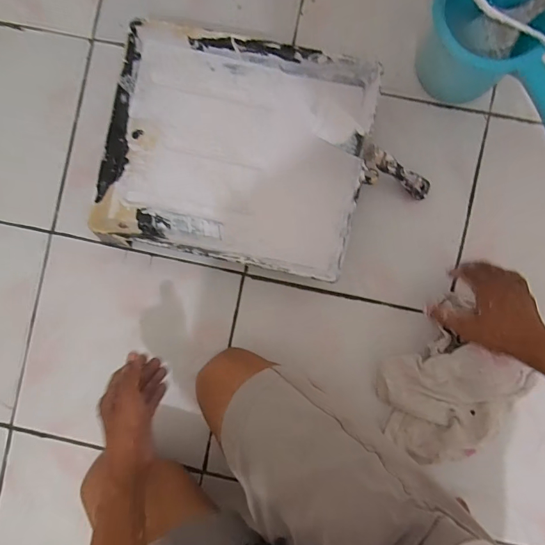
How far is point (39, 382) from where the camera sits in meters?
0.59

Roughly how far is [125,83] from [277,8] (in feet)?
0.84

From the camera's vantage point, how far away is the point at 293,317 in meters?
0.59

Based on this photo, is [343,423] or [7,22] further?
[7,22]

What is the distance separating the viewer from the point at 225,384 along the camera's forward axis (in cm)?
51.0

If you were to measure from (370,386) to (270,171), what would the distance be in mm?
348

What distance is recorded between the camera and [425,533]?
1.097 ft

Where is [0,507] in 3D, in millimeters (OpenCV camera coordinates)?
(-421, 364, 589)

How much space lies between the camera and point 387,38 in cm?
56.3

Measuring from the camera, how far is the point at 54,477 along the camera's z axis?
23.71 inches

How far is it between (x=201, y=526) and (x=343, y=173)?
472 millimetres

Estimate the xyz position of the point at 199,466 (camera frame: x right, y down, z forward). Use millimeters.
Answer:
(-110, 292, 572)

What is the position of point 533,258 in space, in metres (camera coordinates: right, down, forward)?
(0.376, -0.020, 0.547)

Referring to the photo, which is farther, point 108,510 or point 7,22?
point 7,22

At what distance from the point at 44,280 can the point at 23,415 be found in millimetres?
212

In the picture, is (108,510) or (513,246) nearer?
(108,510)

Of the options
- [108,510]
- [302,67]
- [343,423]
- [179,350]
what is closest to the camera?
[108,510]

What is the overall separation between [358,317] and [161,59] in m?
0.47

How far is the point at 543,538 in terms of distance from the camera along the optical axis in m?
0.55

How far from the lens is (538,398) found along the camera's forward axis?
0.54 metres

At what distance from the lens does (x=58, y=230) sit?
0.59 metres

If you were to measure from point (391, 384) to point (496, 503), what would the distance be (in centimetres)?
23.5

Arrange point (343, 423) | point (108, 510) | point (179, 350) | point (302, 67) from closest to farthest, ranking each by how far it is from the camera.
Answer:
point (108, 510) < point (343, 423) < point (302, 67) < point (179, 350)
